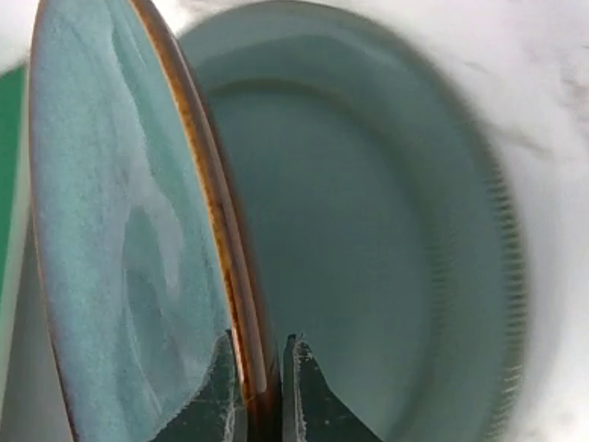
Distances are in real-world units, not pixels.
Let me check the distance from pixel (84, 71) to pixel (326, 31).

0.084 m.

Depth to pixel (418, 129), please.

0.195 m.

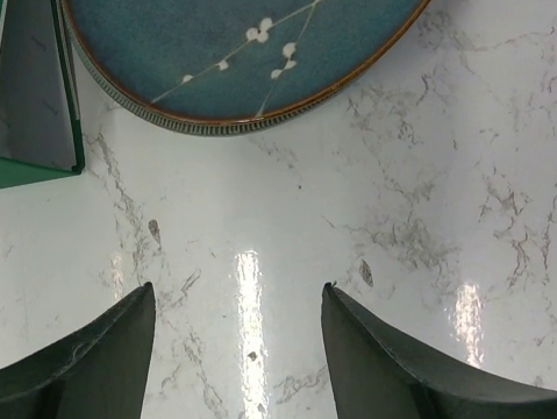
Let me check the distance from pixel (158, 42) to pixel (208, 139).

0.058 m.

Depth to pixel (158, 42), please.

0.243 m.

